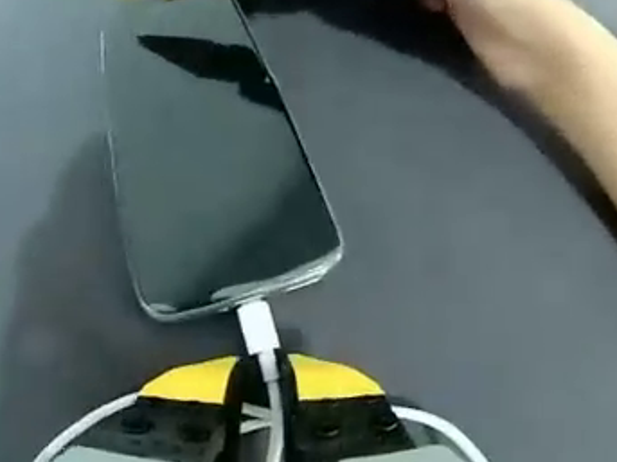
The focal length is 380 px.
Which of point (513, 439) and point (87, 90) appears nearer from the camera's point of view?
point (513, 439)

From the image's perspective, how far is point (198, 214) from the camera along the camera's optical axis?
0.142 meters

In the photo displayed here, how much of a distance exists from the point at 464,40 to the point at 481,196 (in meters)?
0.103

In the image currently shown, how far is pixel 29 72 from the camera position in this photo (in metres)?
0.169

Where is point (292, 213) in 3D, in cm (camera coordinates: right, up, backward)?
(-0.6, 0.7, -14.4)

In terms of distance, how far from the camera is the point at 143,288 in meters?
0.131

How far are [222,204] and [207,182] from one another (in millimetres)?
11

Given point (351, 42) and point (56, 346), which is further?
point (351, 42)

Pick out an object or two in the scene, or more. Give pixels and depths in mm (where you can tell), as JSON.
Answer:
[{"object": "white cable", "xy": [274, 448]}, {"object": "black phone", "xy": [214, 153], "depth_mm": 151}, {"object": "dark round table", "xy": [484, 225], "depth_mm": 154}]

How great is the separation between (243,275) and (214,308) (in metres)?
0.016

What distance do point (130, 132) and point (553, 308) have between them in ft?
0.679

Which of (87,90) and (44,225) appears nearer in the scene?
(44,225)

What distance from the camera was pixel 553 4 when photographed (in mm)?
117

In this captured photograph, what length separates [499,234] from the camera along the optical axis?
0.153m

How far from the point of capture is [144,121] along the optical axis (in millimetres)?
155

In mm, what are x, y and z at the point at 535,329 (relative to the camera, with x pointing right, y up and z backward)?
(99, -44, -140)

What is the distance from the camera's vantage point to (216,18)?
0.179 metres

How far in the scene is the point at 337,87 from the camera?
0.568 ft
